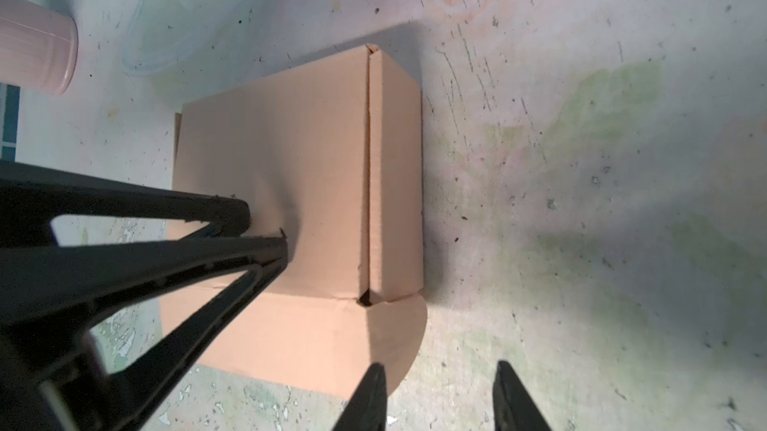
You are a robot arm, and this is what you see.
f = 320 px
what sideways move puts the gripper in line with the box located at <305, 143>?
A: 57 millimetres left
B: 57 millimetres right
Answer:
A
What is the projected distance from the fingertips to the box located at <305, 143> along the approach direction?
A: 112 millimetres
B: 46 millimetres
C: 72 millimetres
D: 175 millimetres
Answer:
C
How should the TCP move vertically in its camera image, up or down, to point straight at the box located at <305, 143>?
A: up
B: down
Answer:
A
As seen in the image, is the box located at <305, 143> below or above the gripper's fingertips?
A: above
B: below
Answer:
A
